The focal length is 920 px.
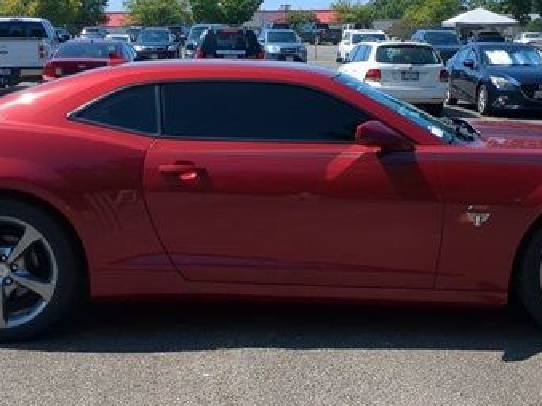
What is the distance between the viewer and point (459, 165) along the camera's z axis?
4.80 m

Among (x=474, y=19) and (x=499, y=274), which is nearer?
(x=499, y=274)

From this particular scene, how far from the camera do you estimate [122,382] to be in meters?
4.43

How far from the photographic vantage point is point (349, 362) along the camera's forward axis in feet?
15.2

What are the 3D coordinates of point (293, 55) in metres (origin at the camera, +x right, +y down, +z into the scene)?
(0.76, -5.03, 31.00)

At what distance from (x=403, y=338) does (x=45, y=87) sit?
2444 millimetres

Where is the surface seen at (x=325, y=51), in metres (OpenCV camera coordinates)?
(3.58, -9.95, 59.98)

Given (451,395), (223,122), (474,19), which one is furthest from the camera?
(474,19)

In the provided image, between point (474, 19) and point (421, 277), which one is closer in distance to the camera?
point (421, 277)

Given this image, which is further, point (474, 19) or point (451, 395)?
point (474, 19)

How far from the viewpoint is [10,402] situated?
4.24 metres

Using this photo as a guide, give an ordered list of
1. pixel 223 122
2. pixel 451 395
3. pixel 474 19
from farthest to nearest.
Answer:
pixel 474 19 > pixel 223 122 > pixel 451 395

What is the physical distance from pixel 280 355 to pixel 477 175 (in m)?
1.38

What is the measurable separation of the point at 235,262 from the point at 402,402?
118 cm

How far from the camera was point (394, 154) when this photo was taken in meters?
4.82

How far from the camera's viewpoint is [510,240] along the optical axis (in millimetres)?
4802

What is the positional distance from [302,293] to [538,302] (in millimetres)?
1238

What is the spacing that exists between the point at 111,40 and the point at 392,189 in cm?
1545

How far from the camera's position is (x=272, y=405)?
13.7 feet

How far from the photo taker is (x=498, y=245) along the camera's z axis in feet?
15.8

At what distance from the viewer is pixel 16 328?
4950mm

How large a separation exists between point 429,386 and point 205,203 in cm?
145

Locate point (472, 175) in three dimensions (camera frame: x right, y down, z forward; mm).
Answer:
(1050, -146, 4783)
